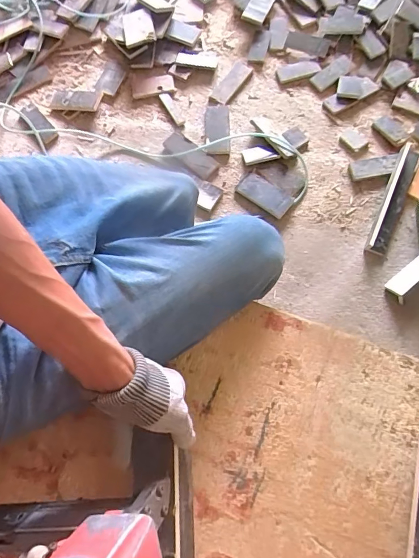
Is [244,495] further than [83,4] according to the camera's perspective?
No

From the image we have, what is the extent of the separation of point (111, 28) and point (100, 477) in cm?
169.1

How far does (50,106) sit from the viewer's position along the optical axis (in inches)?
58.05

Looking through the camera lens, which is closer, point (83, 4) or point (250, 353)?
point (250, 353)

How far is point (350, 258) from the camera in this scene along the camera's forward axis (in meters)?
1.254

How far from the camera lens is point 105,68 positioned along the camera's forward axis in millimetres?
1527

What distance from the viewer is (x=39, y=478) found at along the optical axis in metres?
0.470

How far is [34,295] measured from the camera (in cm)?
31.9

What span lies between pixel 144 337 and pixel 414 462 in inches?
13.60

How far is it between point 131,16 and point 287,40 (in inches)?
24.50

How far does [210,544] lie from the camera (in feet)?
1.454

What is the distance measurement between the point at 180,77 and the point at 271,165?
0.506 meters

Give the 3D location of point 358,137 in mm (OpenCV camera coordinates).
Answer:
(530, -505, 1400)

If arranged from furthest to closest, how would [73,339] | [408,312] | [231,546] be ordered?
[408,312]
[231,546]
[73,339]

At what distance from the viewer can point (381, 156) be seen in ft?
4.441

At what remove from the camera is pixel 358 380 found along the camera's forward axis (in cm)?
49.7

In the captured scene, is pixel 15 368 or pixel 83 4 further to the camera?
pixel 83 4

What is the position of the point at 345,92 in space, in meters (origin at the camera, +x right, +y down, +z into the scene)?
(0.505, -0.696, 1.458)

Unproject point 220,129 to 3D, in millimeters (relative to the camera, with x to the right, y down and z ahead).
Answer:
(37, -521, 1354)

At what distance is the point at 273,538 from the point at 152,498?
0.178 metres

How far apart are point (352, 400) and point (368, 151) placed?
112.6 cm

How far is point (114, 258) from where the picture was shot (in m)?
0.475

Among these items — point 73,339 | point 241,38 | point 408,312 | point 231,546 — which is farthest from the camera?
point 241,38
